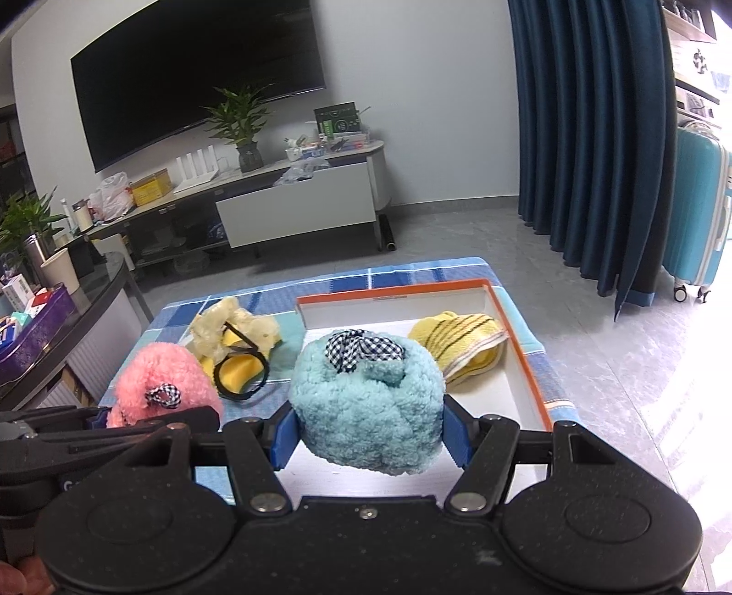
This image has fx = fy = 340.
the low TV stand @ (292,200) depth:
1244 millimetres
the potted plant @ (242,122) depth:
1263 millimetres
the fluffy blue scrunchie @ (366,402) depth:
116 millimetres
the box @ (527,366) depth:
266 millimetres
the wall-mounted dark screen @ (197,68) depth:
1216 millimetres
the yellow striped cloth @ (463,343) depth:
295 millimetres
